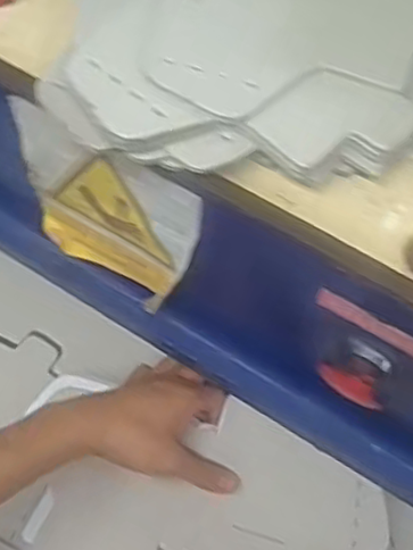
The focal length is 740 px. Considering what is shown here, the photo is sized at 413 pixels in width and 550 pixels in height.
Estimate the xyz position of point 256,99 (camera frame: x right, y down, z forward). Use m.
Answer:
(0.025, -0.089, 0.372)

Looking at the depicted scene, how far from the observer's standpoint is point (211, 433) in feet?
2.017

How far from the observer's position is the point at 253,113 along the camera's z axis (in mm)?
369

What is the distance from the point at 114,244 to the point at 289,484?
239 mm

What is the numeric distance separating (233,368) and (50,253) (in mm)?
166

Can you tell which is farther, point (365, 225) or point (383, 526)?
point (383, 526)

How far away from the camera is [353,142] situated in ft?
1.212

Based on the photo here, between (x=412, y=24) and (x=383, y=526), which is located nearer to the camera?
(x=412, y=24)

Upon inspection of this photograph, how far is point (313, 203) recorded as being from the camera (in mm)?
384

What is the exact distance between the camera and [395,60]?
0.388 meters

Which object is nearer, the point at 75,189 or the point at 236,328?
the point at 75,189

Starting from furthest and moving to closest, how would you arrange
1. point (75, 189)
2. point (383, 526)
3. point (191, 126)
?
point (383, 526) > point (75, 189) > point (191, 126)

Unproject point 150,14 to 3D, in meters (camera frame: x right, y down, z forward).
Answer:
(-0.030, -0.142, 0.392)

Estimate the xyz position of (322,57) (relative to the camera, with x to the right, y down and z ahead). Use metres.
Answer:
(0.061, -0.115, 0.386)

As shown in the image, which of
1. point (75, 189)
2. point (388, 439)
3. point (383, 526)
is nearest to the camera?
point (75, 189)

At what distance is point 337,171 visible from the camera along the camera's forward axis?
38.3cm

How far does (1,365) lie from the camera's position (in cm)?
66.3

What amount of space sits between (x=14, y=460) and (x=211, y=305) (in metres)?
0.175

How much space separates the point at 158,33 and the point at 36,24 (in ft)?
0.298

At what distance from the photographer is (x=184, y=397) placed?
0.579 m

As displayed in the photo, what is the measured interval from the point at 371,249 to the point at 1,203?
33.2 cm

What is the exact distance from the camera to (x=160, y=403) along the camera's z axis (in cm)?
56.0

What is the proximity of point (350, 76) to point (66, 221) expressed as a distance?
23.2 centimetres
